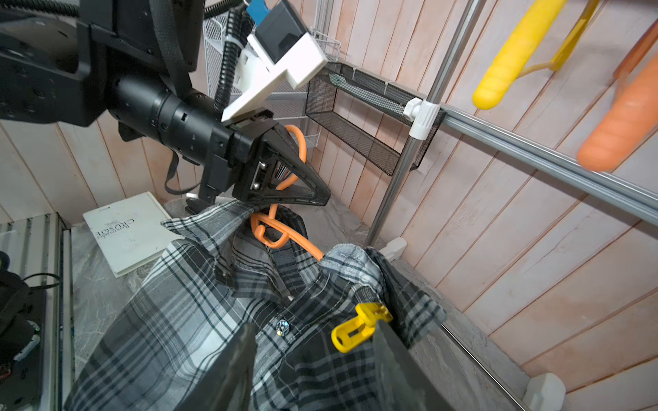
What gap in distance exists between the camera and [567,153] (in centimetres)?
39.6

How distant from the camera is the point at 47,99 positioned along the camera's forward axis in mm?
167

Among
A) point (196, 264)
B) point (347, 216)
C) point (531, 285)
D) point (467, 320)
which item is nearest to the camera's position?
point (196, 264)

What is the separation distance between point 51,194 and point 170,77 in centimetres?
65.2

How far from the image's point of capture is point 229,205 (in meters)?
0.221

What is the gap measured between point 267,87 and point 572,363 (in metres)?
0.697

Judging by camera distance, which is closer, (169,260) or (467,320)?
(169,260)

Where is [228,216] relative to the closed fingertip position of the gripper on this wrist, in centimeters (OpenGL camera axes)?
(-8.1, 3.9, -11.6)

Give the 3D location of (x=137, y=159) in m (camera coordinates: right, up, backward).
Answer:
(-0.485, 0.109, -0.628)

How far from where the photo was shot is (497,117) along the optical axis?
46.3 centimetres

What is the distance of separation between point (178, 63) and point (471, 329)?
2.314ft

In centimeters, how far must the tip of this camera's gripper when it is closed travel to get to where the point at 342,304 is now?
9.7

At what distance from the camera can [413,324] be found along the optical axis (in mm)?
150

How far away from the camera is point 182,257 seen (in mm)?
232

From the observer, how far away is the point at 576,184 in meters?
0.367

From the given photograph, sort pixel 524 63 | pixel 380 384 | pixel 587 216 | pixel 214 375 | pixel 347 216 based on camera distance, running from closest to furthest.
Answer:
pixel 214 375
pixel 380 384
pixel 524 63
pixel 587 216
pixel 347 216

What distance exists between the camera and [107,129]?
0.553 m

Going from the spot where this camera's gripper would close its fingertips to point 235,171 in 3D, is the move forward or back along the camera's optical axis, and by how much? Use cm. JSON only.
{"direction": "forward", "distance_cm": 8.7}

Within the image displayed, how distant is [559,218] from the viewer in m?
0.419

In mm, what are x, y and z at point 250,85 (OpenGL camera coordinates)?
(-51, 84, -177)

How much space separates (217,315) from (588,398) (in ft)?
2.250

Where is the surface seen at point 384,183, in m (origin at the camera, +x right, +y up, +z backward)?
(0.214, 0.055, -0.716)

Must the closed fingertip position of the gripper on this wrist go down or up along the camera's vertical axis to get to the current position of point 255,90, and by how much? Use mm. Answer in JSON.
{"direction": "up", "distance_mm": 130}

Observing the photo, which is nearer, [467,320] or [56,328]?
[56,328]

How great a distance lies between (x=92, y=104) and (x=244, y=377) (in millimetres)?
215

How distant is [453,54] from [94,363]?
516 millimetres

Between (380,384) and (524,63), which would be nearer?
(380,384)
